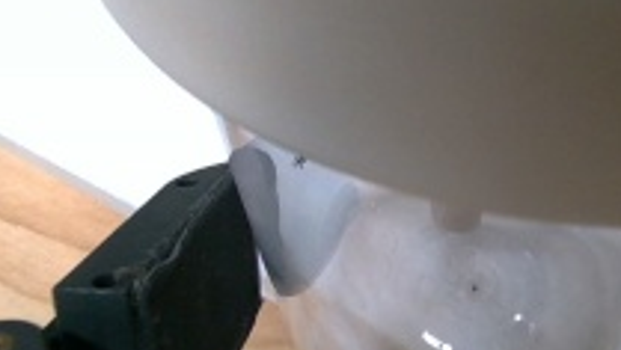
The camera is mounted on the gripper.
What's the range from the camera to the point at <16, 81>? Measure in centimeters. Approximately 18.0 centimeters.
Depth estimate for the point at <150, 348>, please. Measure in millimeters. I'd say 71 millimeters.
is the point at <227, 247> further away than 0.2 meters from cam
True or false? false
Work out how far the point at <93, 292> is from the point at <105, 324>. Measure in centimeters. It comes to 0.4 centimeters.
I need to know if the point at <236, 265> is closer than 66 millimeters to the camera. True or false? false
